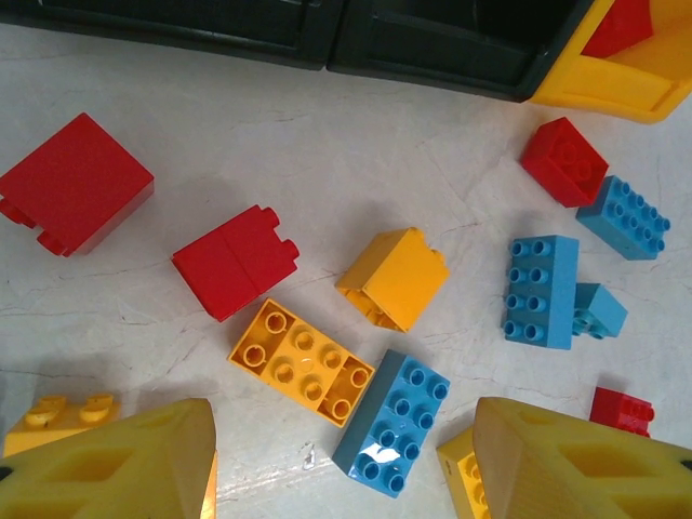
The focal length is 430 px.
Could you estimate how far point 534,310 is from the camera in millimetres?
237

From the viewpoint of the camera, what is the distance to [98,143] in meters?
0.148

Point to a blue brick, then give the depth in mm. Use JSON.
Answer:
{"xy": [391, 422], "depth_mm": 206}

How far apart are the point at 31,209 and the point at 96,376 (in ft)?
0.239

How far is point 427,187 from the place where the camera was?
241mm

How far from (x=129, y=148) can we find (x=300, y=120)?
0.080 m

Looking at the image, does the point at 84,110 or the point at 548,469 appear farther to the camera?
the point at 84,110

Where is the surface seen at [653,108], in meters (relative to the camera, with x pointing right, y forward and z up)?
(0.202, 0.270, 0.098)

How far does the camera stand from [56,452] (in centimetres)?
6.7

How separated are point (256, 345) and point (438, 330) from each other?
111 mm

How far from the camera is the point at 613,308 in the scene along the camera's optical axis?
254 millimetres

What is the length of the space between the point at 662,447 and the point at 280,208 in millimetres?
170

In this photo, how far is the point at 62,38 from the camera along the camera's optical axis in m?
0.172

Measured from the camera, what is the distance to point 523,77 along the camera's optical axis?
0.220 meters

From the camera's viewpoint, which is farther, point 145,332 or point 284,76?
point 284,76

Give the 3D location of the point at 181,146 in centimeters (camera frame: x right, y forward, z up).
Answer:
(-7.1, 18.9, 5.1)

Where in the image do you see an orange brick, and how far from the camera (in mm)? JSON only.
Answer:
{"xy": [301, 361], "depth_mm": 188}

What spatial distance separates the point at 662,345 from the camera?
32.3cm

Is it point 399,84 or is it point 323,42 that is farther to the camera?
point 399,84
